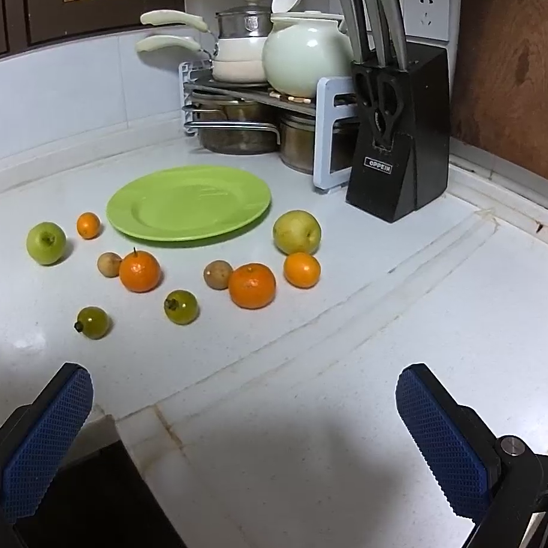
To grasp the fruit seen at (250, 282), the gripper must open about 42mm.
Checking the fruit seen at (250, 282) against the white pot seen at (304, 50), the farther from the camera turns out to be the white pot.
